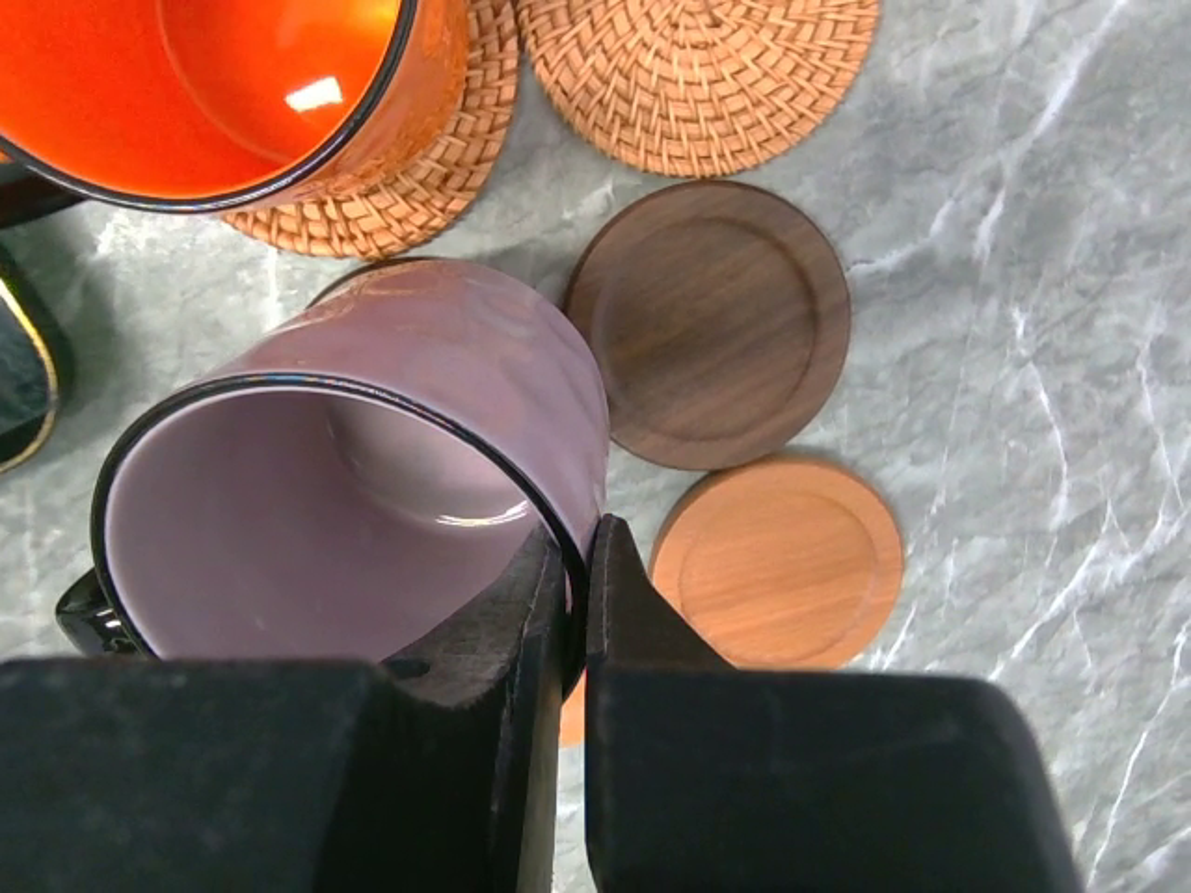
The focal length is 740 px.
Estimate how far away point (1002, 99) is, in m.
0.21
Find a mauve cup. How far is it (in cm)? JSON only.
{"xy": [337, 488], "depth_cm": 18.9}
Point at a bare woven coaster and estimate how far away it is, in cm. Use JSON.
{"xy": [683, 88], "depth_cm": 20.3}
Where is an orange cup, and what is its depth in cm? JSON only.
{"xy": [192, 106], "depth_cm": 18.3}
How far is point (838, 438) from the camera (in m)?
0.25
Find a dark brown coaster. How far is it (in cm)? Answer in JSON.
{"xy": [709, 306], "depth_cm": 22.3}
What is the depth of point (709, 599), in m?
0.26
